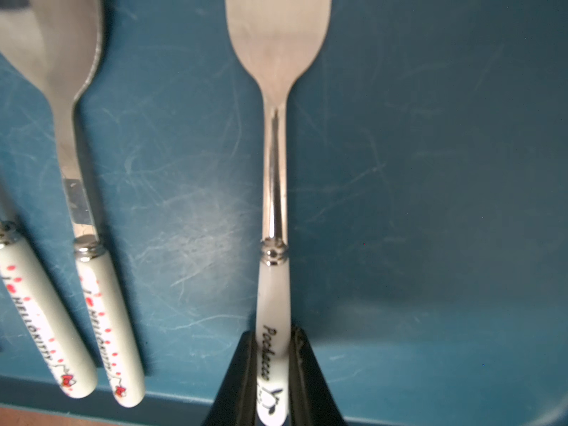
<question>Could you estimate how far pixel (518, 211) is from the camera? Tell me briefly.</question>
<answer>It's 2.7 inches away.</answer>
<question>Could you estimate how far pixel (113, 315) is from the camera? Tell me briefly.</question>
<answer>It's 3.6 inches away.</answer>
<question>Could you estimate how far pixel (358, 231) is from the camera? Tell me briefly.</question>
<answer>It's 3.0 inches away.</answer>
